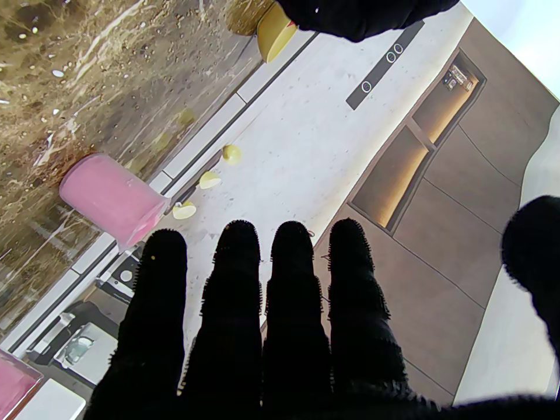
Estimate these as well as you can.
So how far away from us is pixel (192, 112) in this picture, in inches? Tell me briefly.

19.0in, roughly.

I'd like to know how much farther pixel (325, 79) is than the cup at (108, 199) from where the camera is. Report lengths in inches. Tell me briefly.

19.0in more distance.

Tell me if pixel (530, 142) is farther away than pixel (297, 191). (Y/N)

Y.

